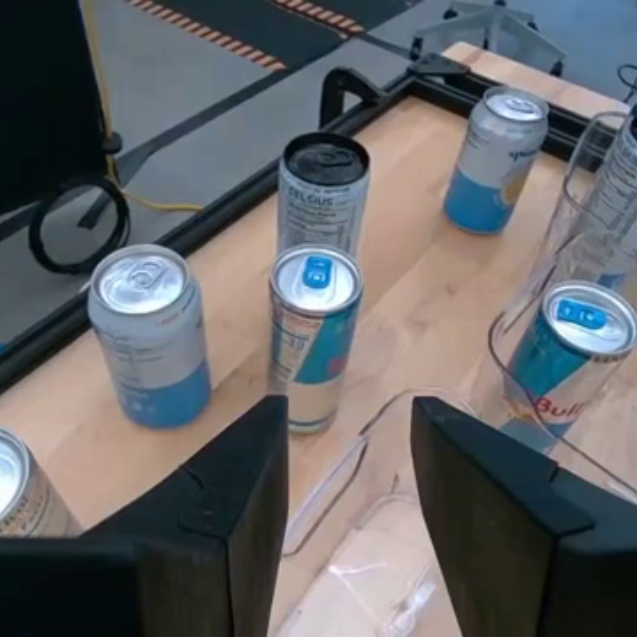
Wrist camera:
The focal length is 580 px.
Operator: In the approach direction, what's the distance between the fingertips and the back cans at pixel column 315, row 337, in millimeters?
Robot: Moving straight along its axis, the tool tip reaches the level of the back cans at pixel column 315, row 337 after 202 mm.
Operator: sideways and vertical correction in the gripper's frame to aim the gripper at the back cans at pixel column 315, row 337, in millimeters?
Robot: The sideways and vertical offset from the gripper's axis to the back cans at pixel column 315, row 337 is 6 mm to the left and 61 mm down.
